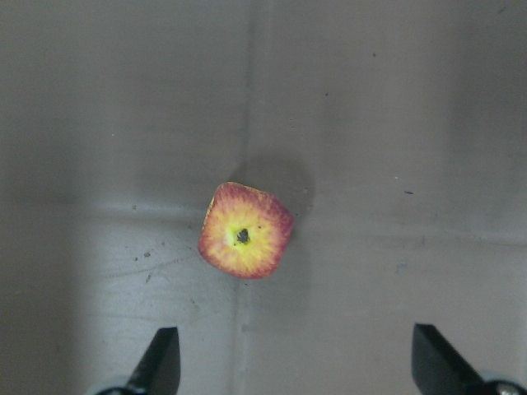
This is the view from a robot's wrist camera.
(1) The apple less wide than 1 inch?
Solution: Nope.
